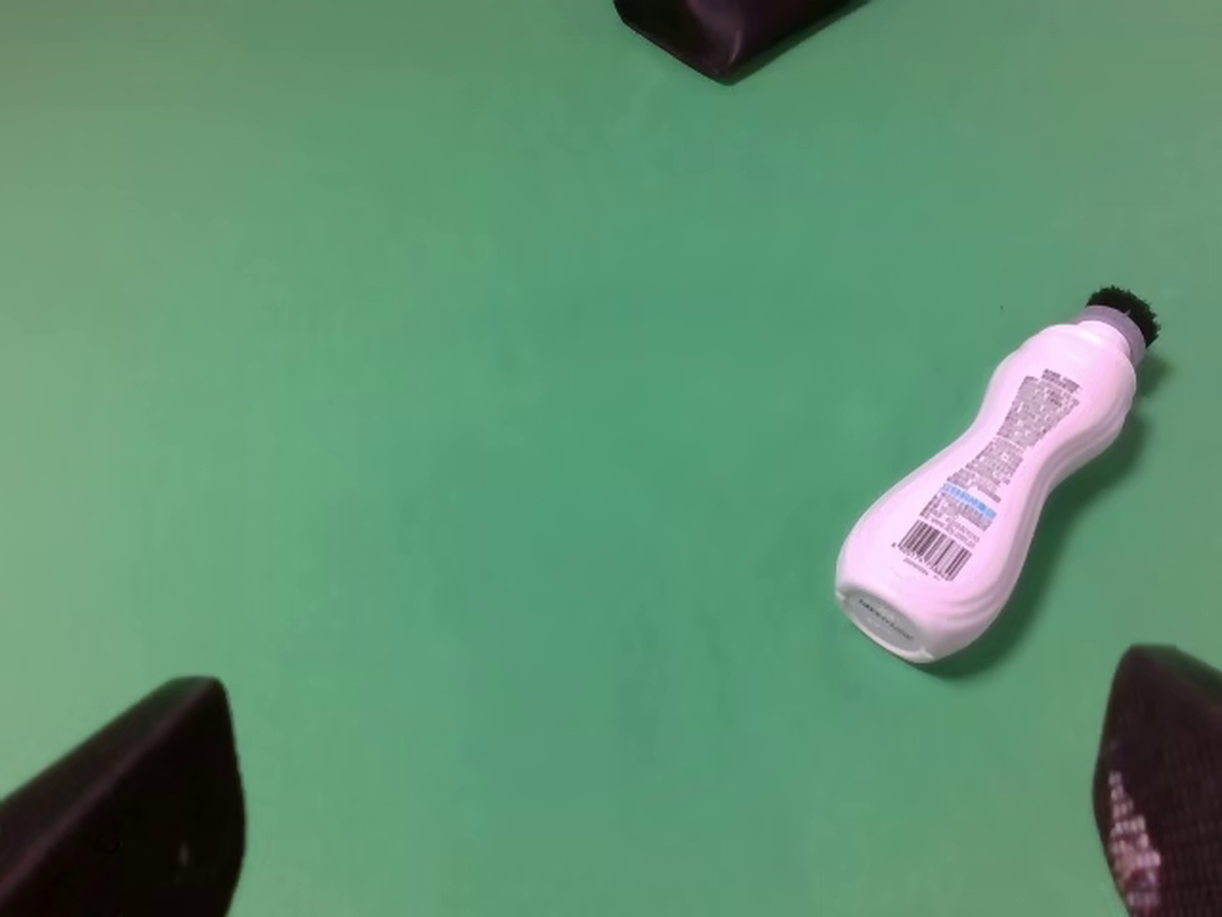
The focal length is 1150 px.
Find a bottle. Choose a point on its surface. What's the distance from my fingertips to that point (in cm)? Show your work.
Where the fingertips would meet: at (653, 748), depth ~ 12.4 cm
Bottle: at (930, 558), depth ~ 33.8 cm
Forward = object depth - fingertip depth = 33.8 - 12.4 = 21.4 cm
Right of the fingertips ~ 8.7 cm
Down from the fingertips ~ -0.3 cm
Distance = sqrt(forward**2 + right**2 + down**2) = sqrt(21.4**2 + 8.7**2 + (-0.3)**2) = 23.1 cm
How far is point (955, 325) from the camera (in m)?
0.419
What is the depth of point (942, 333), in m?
0.418
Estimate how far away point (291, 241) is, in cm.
45.1
